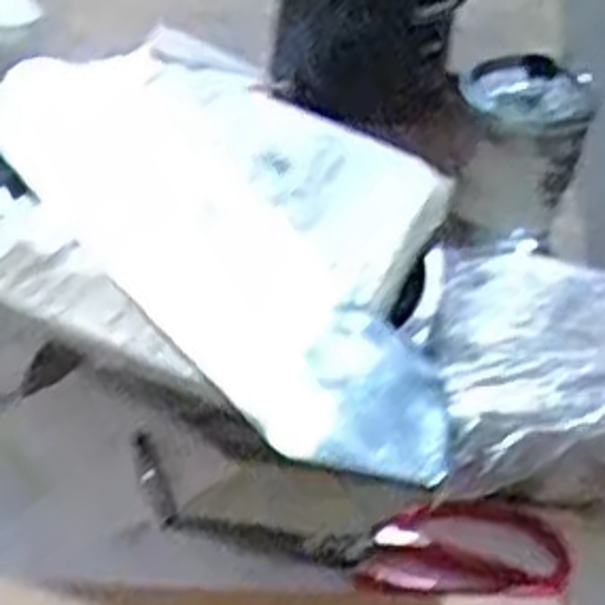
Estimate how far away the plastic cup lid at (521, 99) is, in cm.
79.6
